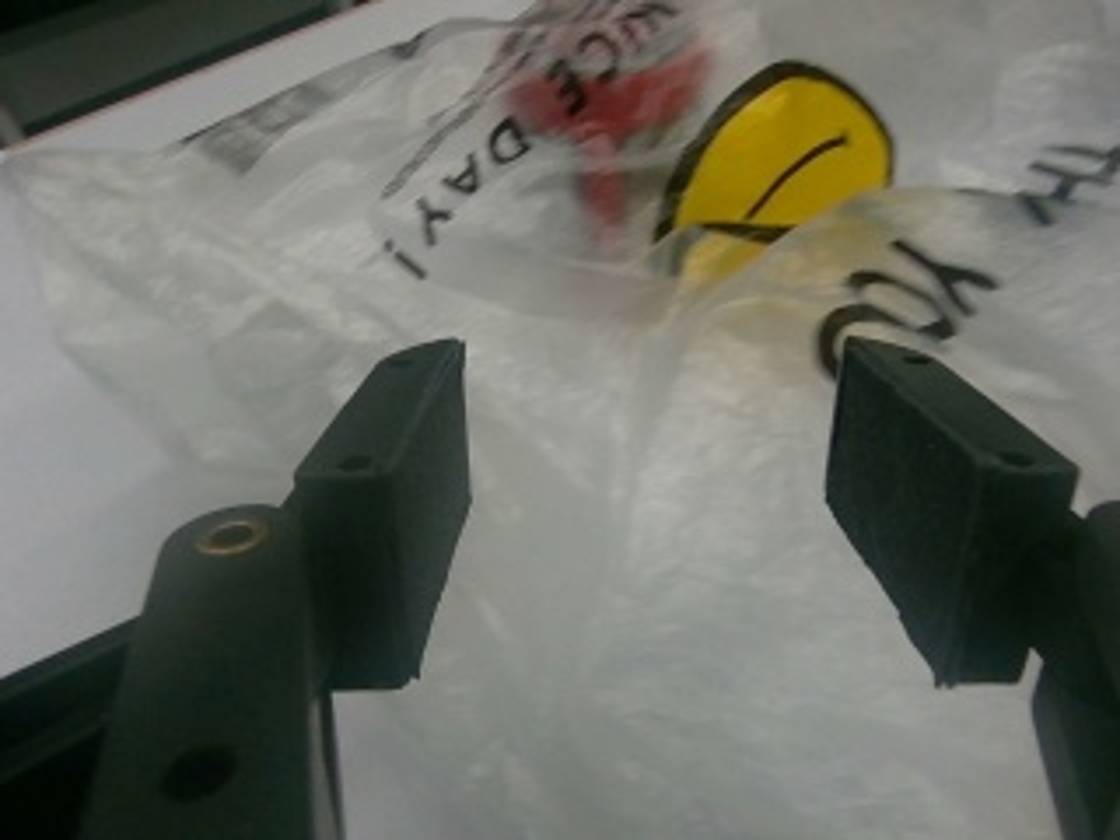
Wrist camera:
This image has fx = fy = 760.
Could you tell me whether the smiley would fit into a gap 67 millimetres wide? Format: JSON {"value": true}
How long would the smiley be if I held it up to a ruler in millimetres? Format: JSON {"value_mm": 75}
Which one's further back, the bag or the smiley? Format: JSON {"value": "smiley"}
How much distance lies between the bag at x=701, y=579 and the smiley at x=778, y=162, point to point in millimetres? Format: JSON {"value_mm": 132}
